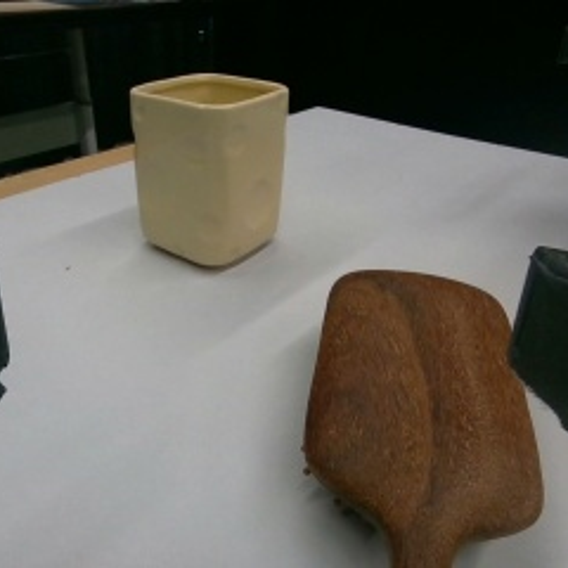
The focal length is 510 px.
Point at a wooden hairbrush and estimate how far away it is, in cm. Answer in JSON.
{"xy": [417, 415], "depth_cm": 18.1}
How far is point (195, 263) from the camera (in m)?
0.353
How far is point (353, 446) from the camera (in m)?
0.176
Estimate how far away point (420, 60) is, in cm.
76.6
